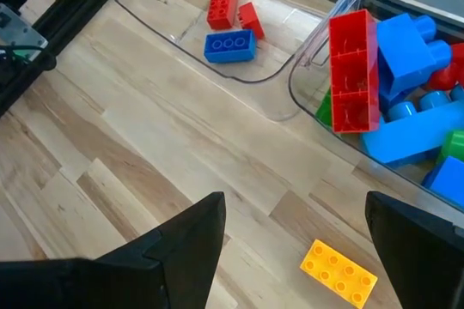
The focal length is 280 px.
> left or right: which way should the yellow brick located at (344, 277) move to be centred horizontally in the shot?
left
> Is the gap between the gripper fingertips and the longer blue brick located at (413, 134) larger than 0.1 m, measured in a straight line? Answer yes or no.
yes
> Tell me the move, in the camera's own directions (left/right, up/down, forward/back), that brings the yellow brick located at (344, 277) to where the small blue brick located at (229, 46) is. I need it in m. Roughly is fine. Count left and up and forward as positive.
+0.12, +0.25, +0.10
